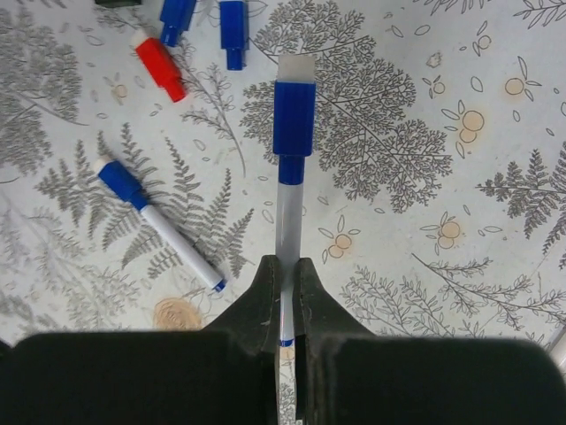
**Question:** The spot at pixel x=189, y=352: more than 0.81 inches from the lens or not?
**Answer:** Yes.

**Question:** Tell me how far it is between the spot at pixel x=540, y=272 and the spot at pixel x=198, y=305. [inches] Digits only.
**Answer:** 8.4

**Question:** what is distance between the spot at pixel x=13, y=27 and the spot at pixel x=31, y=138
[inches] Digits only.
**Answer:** 2.7

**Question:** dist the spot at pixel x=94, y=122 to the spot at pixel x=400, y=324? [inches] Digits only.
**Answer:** 9.1

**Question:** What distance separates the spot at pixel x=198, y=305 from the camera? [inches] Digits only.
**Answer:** 10.5

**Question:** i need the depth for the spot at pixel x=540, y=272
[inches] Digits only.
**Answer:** 8.2

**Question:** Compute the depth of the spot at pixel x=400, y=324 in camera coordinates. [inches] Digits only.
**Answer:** 9.3

